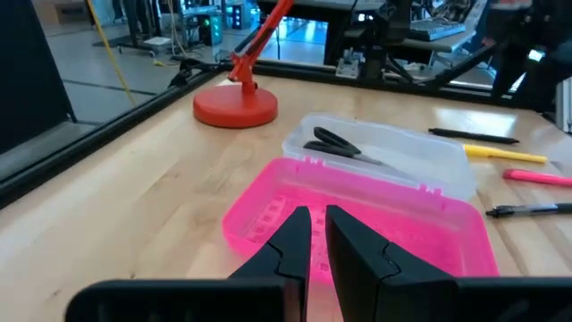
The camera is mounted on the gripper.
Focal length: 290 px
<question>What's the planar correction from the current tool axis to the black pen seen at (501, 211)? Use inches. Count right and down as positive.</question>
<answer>[9.0, 4.1]</answer>
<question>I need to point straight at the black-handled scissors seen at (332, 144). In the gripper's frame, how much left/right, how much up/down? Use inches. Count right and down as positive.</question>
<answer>[2.0, 2.3]</answer>
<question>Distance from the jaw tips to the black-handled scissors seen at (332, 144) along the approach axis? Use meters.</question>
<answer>0.294</answer>
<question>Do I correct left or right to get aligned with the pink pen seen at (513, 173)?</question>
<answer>right</answer>
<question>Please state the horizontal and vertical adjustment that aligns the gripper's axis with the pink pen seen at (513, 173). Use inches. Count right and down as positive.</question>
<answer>[11.5, 3.5]</answer>
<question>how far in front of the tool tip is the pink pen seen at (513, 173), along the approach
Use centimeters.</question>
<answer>26.4</answer>
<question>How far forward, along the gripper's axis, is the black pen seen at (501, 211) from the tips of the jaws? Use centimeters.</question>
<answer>18.9</answer>
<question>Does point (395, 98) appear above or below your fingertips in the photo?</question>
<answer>above</answer>
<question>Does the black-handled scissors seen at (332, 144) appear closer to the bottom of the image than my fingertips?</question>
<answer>no</answer>
